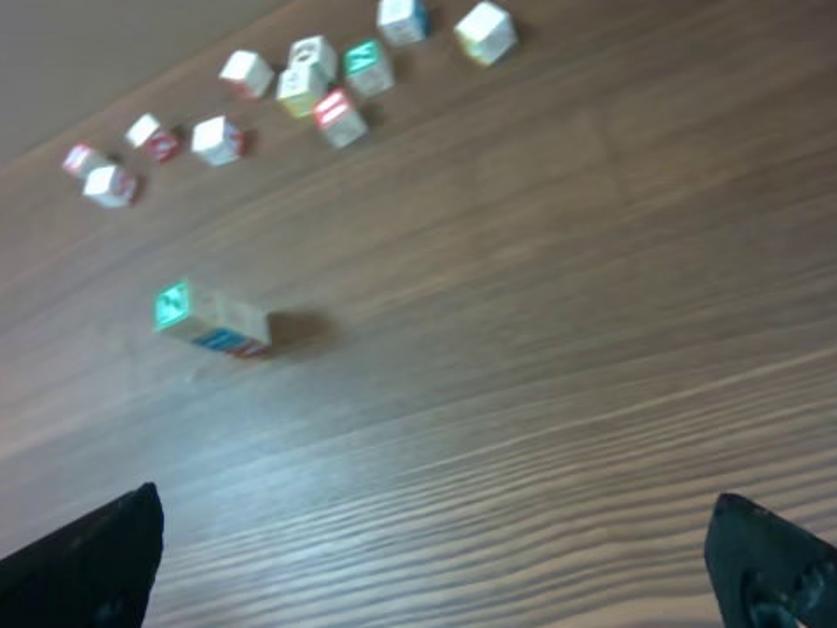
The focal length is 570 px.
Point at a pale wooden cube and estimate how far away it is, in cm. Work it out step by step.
Location: (248, 72)
Edges: (230, 57), (263, 90)
Apparent size = √((263 - 230)² + (90 - 57)²) = 47 px
Physical size ≈ 4.3 cm
Distance = focal length · physical size / apparent size = 570 · 4.3 / 47 = 52.1 cm
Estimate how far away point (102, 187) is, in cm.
56.2
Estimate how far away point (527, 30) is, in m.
0.467
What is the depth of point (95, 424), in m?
0.494
